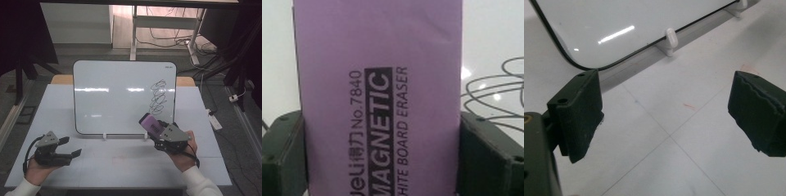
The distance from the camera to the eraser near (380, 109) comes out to 86mm.
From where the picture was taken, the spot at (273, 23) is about 231mm away.
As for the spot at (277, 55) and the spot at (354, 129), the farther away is the spot at (277, 55).
